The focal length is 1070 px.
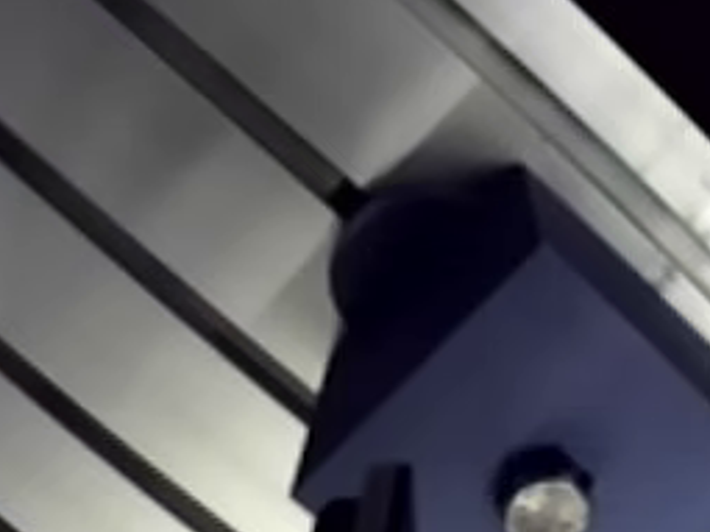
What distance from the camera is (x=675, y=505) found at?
0.210m

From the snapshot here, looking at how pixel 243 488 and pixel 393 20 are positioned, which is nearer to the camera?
pixel 393 20

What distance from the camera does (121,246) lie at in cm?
28.5

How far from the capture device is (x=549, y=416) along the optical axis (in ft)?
0.676

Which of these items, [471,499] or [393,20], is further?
[393,20]

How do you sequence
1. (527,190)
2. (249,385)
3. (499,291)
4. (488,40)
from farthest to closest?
1. (249,385)
2. (488,40)
3. (527,190)
4. (499,291)

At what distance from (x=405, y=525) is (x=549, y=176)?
13.6 centimetres

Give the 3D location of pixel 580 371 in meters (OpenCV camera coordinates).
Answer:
(0.044, 0.020, 0.203)

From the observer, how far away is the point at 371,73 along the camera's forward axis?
26.0 cm

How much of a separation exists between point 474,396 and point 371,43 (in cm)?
9.7

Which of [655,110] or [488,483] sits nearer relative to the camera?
[488,483]

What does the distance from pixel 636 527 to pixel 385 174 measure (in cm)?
10.7

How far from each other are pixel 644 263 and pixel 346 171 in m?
0.079

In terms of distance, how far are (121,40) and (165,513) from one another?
13.5 cm

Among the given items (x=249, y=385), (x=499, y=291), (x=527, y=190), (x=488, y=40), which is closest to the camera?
(x=499, y=291)

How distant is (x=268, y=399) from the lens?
0.948 ft

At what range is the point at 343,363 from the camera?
262mm

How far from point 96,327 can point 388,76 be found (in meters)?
0.104

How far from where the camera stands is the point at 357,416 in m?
0.217

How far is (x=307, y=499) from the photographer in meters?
0.218

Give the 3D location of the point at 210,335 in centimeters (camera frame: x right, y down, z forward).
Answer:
(-3.9, 1.9, 28.8)

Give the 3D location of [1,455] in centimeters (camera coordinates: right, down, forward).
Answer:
(-10.6, 5.4, 30.3)

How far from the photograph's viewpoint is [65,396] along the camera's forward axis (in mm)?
301
